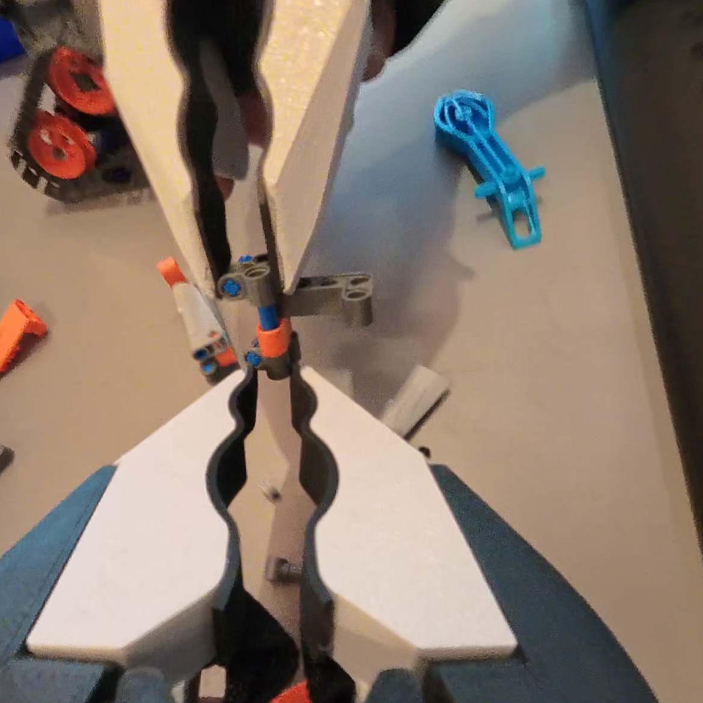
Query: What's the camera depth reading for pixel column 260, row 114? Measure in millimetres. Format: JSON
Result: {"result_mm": 173}
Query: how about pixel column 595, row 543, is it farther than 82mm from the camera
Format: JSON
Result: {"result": true}
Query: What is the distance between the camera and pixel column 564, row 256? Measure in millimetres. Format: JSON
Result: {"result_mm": 220}
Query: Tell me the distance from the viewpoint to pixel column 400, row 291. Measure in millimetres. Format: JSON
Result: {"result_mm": 222}
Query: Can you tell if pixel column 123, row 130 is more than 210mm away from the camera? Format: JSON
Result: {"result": true}
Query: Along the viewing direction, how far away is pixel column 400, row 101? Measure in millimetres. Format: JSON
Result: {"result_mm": 291}
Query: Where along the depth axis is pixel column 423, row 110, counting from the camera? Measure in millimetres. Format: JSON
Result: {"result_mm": 284}
